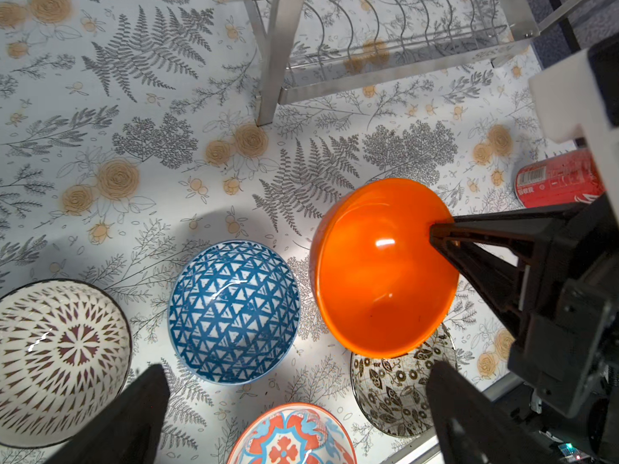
Tell me how much farther the gripper must advance to line up with the blue triangle-patterned bowl at pixel [235, 297]. Use a full sentence.
The remaining forward travel before the fingers are even with the blue triangle-patterned bowl at pixel [235, 297] is 6.7 inches.
Which way is the white lattice bowl at pixel [42, 364] from the fingertips, left or right, and how far? Use a full sentence.
Taken left-right from the claw, the white lattice bowl at pixel [42, 364] is located 8.7 inches left.
Tell me the distance from the camera to the orange bowl at pixel [382, 281]. Use a full sentence.
The orange bowl at pixel [382, 281] has a depth from the camera of 8.7 inches.
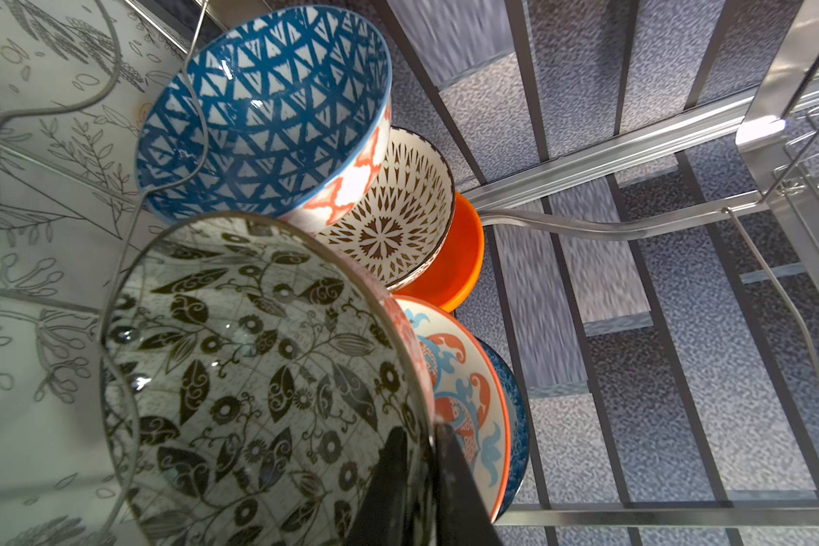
Tell me how much farther the gripper must advance to line up with the blue triangle-patterned bowl at pixel [292, 77]. Use a full sentence.
The remaining forward travel before the fingers are even with the blue triangle-patterned bowl at pixel [292, 77] is 5.4 inches.
Which way is the blue triangle-patterned bowl at pixel [292, 77] from the fingertips, left or right, and how far? Use a full sentence.
Taken left-right from the claw, the blue triangle-patterned bowl at pixel [292, 77] is located 2.8 inches left.
Tell me the distance from the camera to the orange bowl at pixel [466, 259]. Use a full sentence.
The orange bowl at pixel [466, 259] has a depth from the camera of 10.1 inches.
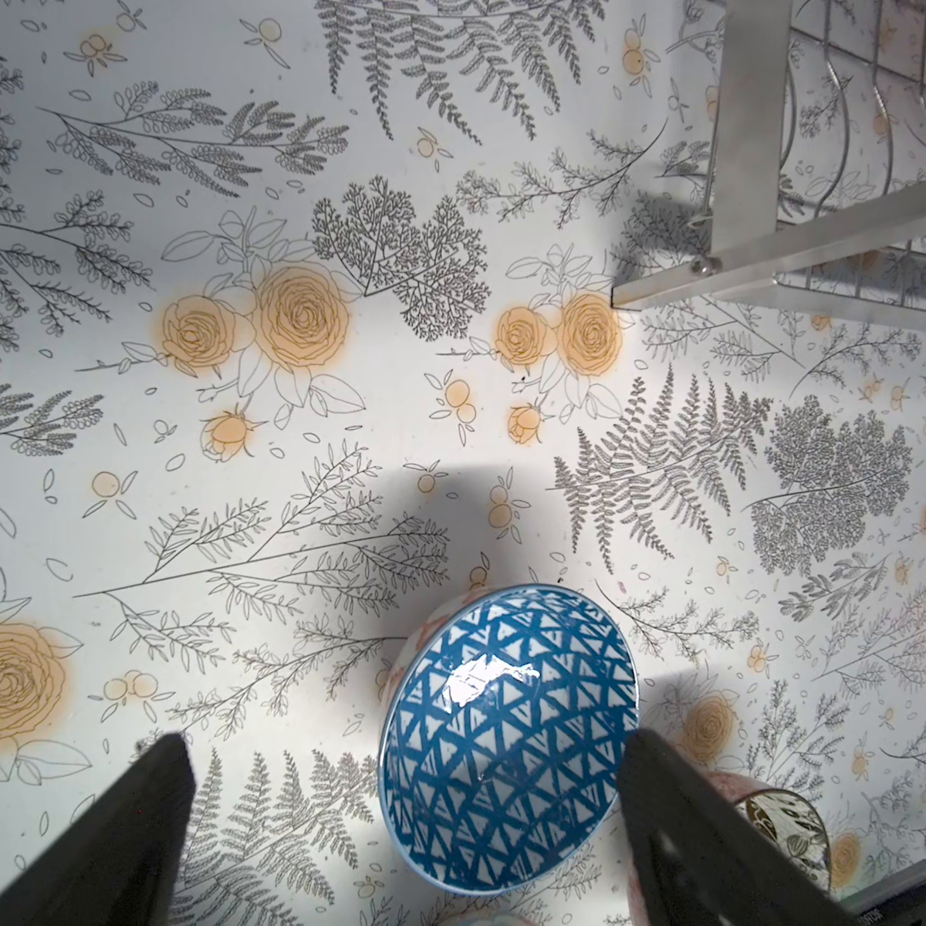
Tell me how much farther the gripper must advance to line up with the round blue triangle-patterned bowl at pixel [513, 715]. Use a full sentence.
The remaining forward travel before the fingers are even with the round blue triangle-patterned bowl is 4.4 inches.
Which way is the round blue triangle-patterned bowl from the fingertips, left or right, and how far? Use a full sentence.
Taken left-right from the claw, the round blue triangle-patterned bowl is located 2.2 inches right.
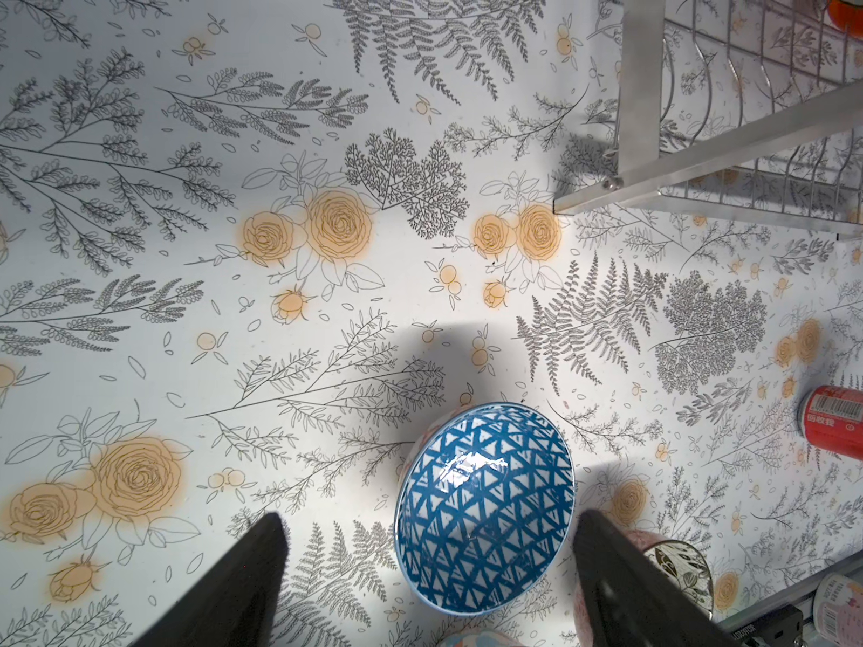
Tell me how much farther the gripper must advance to line up with the round blue triangle-patterned bowl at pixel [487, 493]. Use a full sentence.
The remaining forward travel before the fingers are even with the round blue triangle-patterned bowl is 4.6 inches.
Which way is the round blue triangle-patterned bowl from the fingertips, left or right, and how far? Use a full sentence.
Taken left-right from the claw, the round blue triangle-patterned bowl is located 1.7 inches right.
